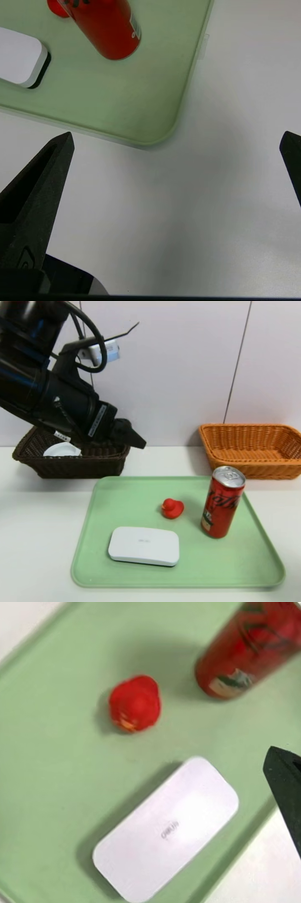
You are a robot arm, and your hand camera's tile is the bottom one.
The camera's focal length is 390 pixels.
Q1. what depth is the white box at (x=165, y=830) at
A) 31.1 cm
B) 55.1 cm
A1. A

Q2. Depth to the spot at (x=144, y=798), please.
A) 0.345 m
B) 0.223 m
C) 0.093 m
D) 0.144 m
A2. A

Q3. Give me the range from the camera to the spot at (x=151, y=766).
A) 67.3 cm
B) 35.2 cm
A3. B

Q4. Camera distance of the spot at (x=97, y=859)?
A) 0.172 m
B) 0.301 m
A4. B

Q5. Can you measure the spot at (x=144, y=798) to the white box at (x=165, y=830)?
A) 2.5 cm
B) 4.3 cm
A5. B

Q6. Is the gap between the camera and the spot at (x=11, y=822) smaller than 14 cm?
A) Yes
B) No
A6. B

